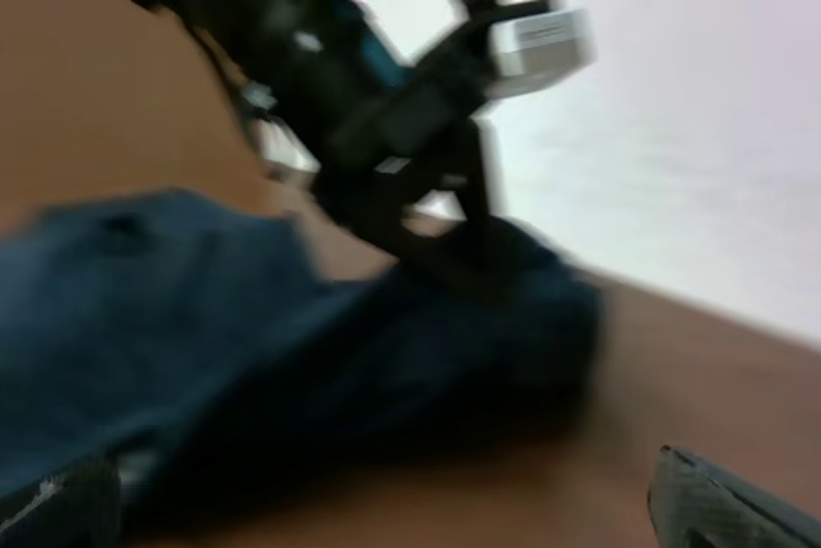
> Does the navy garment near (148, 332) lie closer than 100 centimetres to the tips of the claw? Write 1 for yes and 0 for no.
1
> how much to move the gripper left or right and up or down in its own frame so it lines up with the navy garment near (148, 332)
left by 21.3 centimetres, down by 16.1 centimetres
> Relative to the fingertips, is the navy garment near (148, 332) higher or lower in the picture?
higher
